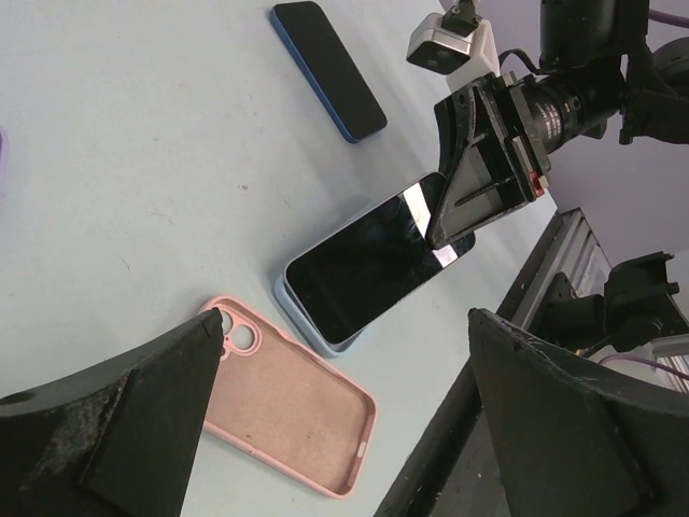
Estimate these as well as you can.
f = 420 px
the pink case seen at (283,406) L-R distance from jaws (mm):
left 41
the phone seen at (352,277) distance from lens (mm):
313
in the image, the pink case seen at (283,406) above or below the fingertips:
below
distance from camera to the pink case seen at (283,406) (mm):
276
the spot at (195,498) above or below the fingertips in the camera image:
below
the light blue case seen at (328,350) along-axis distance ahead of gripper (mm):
65
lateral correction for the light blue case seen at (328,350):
left
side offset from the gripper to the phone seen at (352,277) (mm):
right 5
